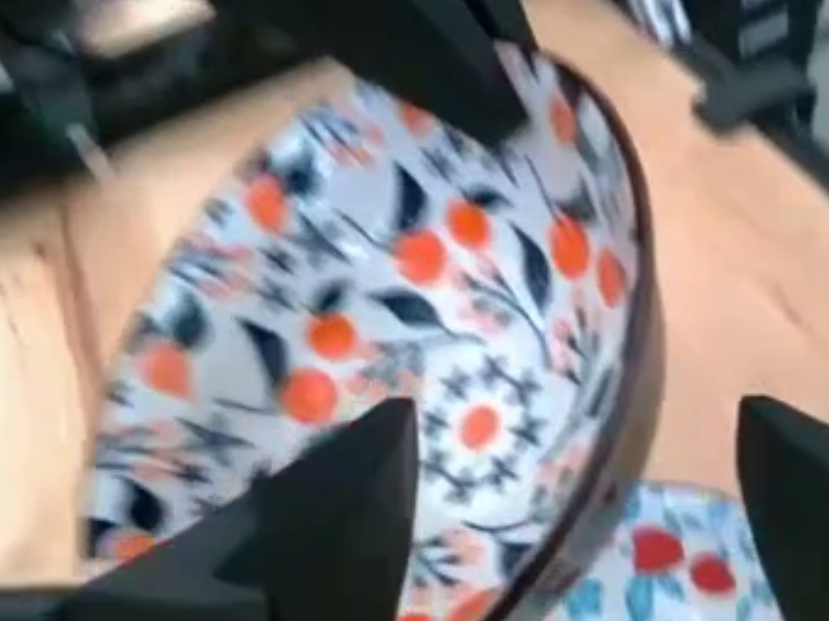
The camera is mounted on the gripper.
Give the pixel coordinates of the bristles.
No bristles visible
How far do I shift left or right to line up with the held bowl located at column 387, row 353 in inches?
1.5 in left
